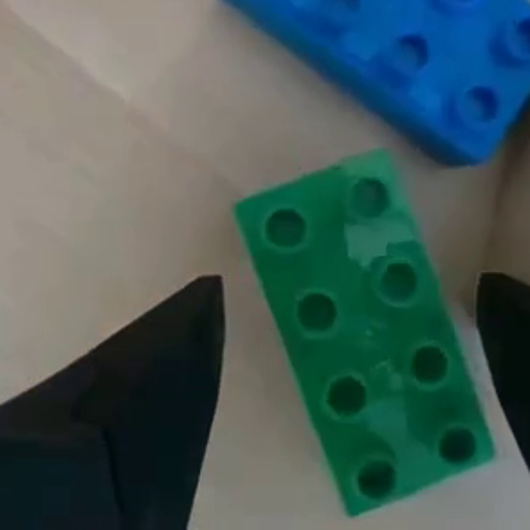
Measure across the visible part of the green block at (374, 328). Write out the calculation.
Physical span ≈ 2.9 cm
Edges: (289, 360), (445, 302)
Span in pixels = √((445 − 289)² + (360 − 302)²) = 166 px
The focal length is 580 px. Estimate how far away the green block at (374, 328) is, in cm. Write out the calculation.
Depth = focal length × physical span ÷ span in pixels = 580 × 2.9 ÷ 166 = 10.1 cm
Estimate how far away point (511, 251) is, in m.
0.117
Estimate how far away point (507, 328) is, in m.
0.092
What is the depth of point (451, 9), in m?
0.108
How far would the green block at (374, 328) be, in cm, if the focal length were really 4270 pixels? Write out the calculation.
Depth = focal length × physical span ÷ span in pixels = 4270 × 2.9 ÷ 166 = 74.6 cm
